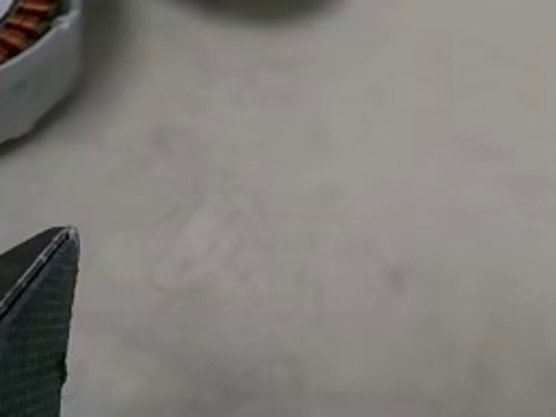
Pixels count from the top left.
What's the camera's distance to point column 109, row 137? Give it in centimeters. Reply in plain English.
19.6 cm or so.

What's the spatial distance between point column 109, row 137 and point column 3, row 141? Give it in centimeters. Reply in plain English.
~2.4 cm

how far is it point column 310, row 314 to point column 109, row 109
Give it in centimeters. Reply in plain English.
I'd say 6.9 cm.

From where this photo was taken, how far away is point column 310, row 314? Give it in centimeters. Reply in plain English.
About 17.8 cm from the camera.

